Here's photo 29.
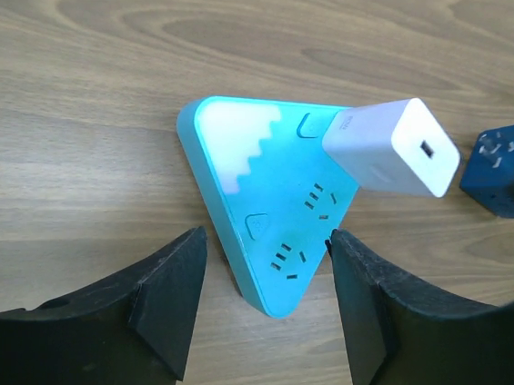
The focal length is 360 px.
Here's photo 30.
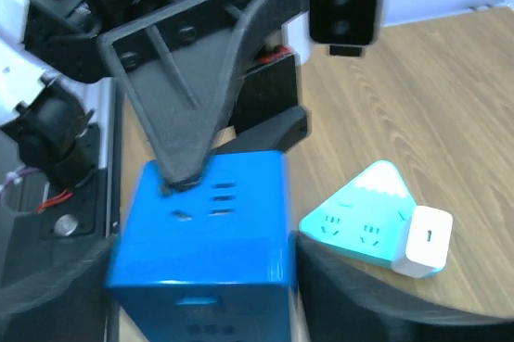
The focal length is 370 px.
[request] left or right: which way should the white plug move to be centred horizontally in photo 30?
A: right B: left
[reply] B: left
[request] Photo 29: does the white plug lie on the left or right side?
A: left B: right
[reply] B: right
